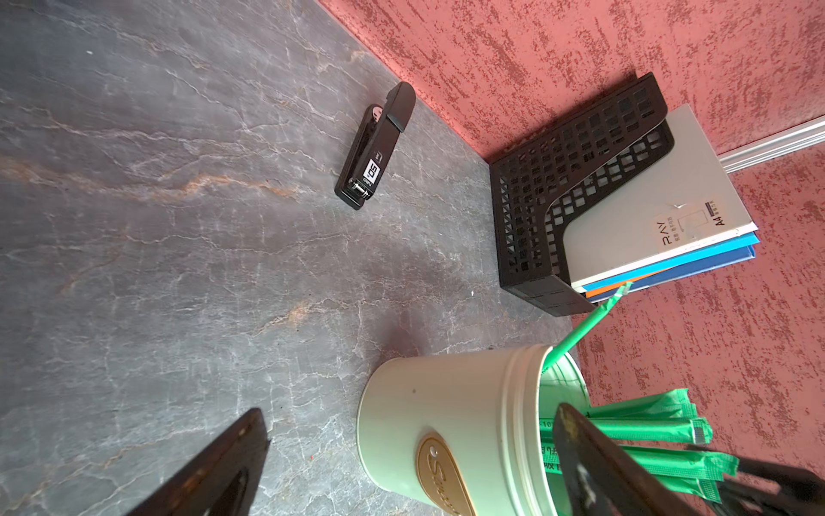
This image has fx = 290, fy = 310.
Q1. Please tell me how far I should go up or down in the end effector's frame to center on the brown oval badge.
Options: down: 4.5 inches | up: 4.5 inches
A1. down: 4.5 inches

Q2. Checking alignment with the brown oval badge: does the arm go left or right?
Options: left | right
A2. right

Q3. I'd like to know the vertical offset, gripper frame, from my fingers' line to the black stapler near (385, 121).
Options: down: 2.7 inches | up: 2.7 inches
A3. up: 2.7 inches

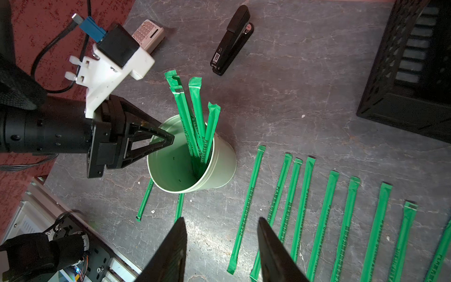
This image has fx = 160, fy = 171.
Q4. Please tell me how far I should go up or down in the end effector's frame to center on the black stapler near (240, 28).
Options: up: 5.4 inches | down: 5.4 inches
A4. up: 5.4 inches

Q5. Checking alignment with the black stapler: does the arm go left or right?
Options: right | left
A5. right

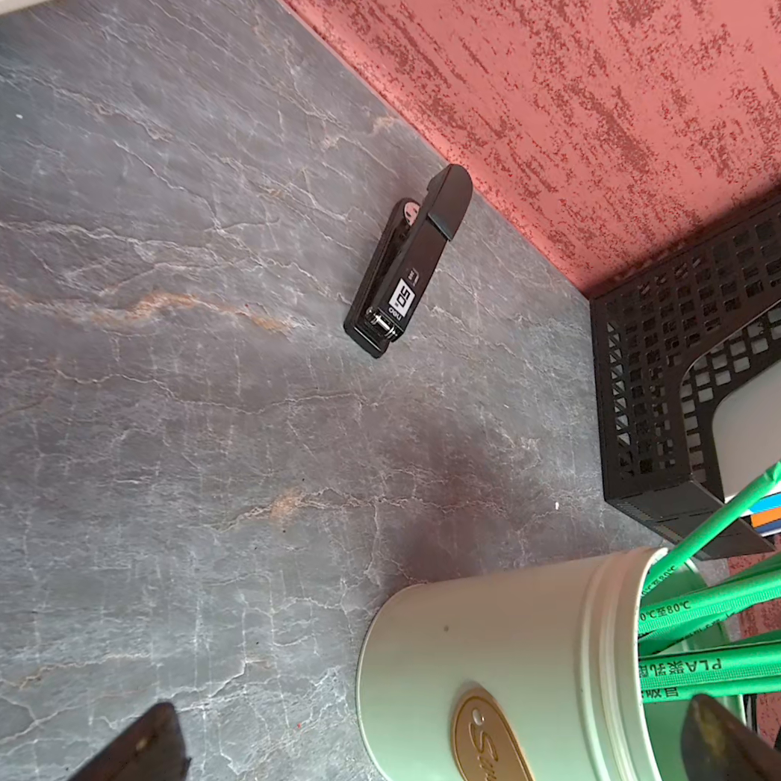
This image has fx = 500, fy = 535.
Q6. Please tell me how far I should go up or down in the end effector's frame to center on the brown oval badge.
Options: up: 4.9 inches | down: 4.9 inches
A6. down: 4.9 inches

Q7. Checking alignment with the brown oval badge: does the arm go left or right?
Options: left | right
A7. right

